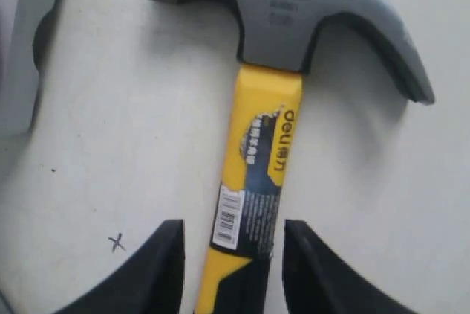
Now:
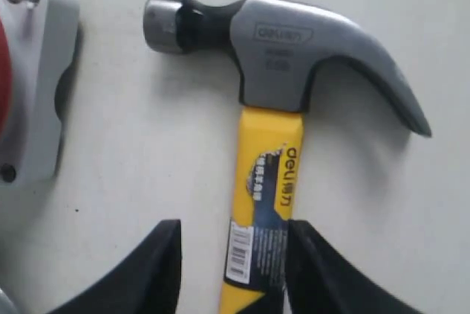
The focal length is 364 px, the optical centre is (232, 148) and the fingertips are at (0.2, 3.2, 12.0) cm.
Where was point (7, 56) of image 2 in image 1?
out of view
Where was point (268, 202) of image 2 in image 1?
[261, 166]
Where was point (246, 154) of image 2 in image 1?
[242, 115]
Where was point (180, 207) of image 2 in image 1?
[166, 169]
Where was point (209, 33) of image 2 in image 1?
out of view
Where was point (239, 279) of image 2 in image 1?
[226, 245]
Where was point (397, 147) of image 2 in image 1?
[393, 116]
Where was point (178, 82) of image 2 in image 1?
[171, 35]
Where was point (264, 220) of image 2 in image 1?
[256, 185]
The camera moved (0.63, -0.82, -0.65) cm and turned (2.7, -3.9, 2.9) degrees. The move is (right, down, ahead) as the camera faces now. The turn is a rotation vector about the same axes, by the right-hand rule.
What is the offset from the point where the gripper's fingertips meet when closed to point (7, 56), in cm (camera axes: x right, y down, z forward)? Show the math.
In image 1: out of view, so can't triangulate
Depth by eye ≈ 13.1 cm
Right of the camera = (x - centre x) × depth / focal length = (7 - 232) × 13.1 / 364 = -8.1 cm
Down from the camera = (y - centre y) × depth / focal length = (56 - 148) × 13.1 / 364 = -3.3 cm
Offset = (right, down, depth) - fingertips = (-8.1, -3.3, 13.1) - (0.2, 3.2, 12.0) = (-8.3, -6.5, 1.1) cm
Between the fingers? no
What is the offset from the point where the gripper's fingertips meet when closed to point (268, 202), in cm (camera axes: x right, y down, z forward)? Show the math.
In image 1: (261, 166)
Lens distortion: small
Corrected for the turn = (261, 166) rotated by (-2.7, 3.9, -2.9) degrees = (288, 181)
Disparity in y = 181 - 202 = -21 px
Pixels from centre = 181 - 148 = 33 px
Depth = (focal length × move down - pixels from centre × move ahead) / disparity = (364 × (-0.82) - 33 × (-0.65)) / (-21) = (-298.48 - (-21.45)) / (-21) = -277.03 / (-21) = 13.2 cm
Right of the camera = (x - centre x) × depth / focal length = (268 - 232) × 13.2 / 364 = 1.3 cm
Down from the camera = (y - centre y) × depth / focal length = (202 - 148) × 13.2 / 364 = 2.0 cm
Offset = (right, down, depth) - fingertips = (1.3, 2.0, 13.2) - (0.2, 3.2, 12.0) = (1.1, -1.2, 1.2) cm
Between the fingers? no
